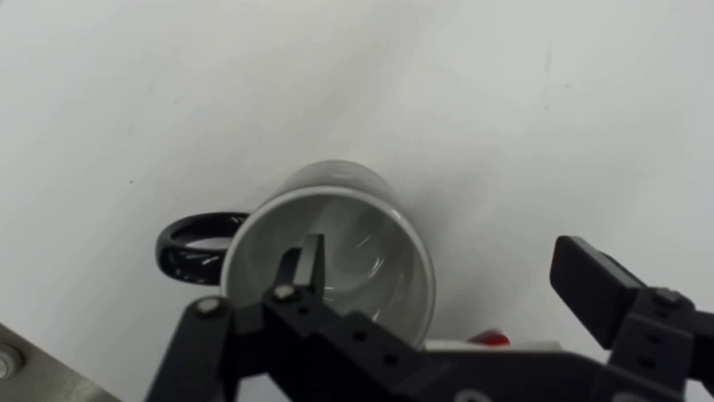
Along the viewing direction, how far away is the spot at 495,238 in cm? Tell me briefly.
Depth: 25.9 centimeters.
Could you estimate how far the spot at 146,169 is from the camera in cm? Tell me briefly.
About 24.8 centimeters from the camera.
What distance separates the spot at 191,119 from the camera in cm? Tell me briefly.
Estimated at 24.4 centimeters.
